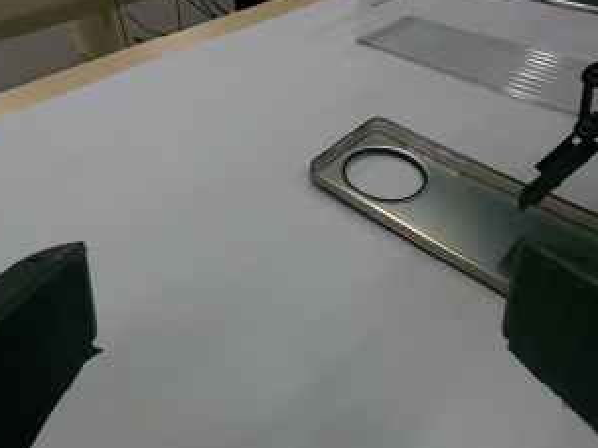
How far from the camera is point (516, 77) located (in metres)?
0.373

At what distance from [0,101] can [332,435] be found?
0.424 meters

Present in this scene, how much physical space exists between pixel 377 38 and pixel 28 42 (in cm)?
231.4

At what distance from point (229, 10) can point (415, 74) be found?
160.3cm

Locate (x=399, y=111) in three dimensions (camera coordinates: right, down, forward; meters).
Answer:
(0.079, -0.090, 0.349)

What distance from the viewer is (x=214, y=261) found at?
231 mm

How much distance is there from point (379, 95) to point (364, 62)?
0.217 ft

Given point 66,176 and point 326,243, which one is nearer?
point 326,243

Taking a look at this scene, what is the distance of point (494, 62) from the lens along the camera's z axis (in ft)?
1.271

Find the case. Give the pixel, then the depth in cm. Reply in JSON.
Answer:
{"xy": [456, 204], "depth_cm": 27.0}

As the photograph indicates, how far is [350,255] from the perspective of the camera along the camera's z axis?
9.37 inches

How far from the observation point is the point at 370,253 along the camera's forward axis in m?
0.239

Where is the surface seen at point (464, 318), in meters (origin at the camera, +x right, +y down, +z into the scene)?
(0.078, 0.045, 0.211)

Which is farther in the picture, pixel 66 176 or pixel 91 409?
pixel 66 176

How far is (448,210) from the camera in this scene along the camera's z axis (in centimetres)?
26.6

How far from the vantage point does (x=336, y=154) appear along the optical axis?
0.301 m

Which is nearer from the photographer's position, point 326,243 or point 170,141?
point 326,243

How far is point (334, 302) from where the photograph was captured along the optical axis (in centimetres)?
21.5
